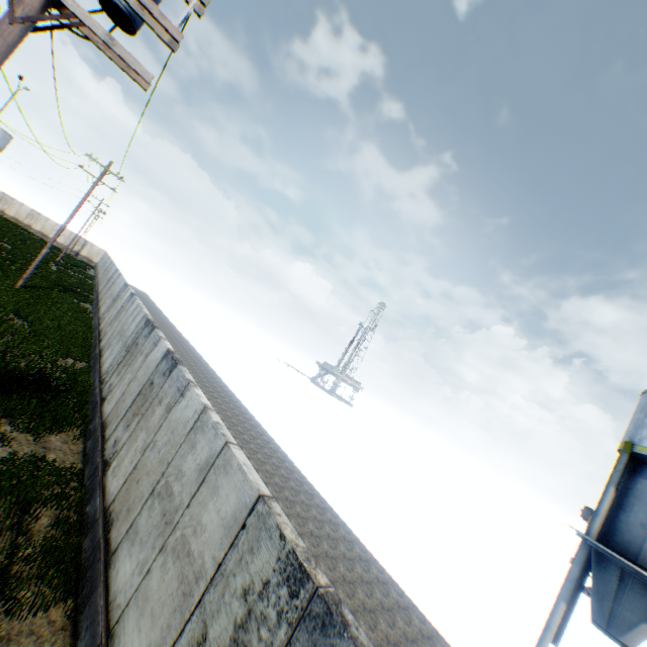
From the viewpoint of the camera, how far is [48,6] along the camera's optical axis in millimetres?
3504

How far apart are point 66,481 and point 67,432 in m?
2.57

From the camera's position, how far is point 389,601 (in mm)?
10820

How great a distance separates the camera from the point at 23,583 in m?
4.91

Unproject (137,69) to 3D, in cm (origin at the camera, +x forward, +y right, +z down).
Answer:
(396, -227, -311)

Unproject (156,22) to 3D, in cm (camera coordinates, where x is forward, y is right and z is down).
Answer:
(416, -215, -386)

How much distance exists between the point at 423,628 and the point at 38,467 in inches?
478

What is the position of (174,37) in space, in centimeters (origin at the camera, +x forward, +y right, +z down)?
(409, -188, -361)

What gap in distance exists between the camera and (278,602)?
9.77 feet

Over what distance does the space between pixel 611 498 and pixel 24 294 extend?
105 ft

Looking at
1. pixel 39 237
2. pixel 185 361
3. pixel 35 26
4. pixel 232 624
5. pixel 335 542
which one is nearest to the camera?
pixel 232 624

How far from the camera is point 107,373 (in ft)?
39.2

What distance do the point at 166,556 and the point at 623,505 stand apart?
18903 mm

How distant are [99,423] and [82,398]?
2.70 m

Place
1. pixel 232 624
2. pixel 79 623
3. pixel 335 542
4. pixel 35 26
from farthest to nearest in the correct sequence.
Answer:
1. pixel 335 542
2. pixel 79 623
3. pixel 35 26
4. pixel 232 624

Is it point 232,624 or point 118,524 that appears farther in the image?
point 118,524

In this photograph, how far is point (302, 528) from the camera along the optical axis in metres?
12.1

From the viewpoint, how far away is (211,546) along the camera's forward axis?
154 inches

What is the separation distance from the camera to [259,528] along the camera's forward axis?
3.56m

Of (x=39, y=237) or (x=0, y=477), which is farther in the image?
(x=39, y=237)

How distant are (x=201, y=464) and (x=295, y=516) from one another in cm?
956

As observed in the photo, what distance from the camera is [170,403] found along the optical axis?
680cm

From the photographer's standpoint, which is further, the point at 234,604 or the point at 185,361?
the point at 185,361
